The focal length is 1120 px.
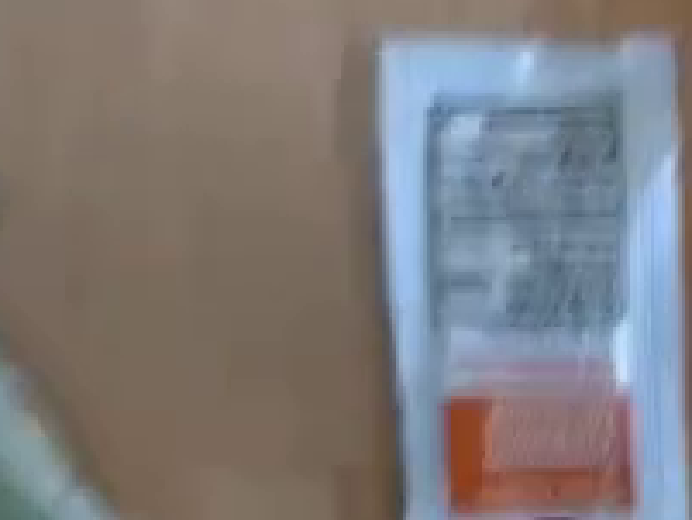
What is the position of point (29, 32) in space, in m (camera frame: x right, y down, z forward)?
(-0.033, -0.024, 0.138)

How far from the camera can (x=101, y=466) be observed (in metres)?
0.14

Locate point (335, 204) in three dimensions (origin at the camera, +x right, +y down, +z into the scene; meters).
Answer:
(0.000, -0.006, 0.131)

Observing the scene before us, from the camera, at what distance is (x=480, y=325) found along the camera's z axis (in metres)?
0.13

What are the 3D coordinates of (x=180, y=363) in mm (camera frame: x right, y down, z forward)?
(-18, 12, 136)

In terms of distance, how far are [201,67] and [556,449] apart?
0.06 metres

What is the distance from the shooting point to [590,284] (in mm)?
124

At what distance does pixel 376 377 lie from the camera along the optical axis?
0.13m

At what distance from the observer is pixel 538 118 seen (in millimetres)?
123

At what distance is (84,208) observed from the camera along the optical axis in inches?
5.43

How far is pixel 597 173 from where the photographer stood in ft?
0.40

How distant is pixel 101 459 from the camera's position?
0.14 meters

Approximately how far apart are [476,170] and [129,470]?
5.4 cm

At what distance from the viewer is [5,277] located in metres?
0.14

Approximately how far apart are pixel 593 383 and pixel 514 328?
1.1 centimetres

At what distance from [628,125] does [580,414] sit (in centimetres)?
3.3
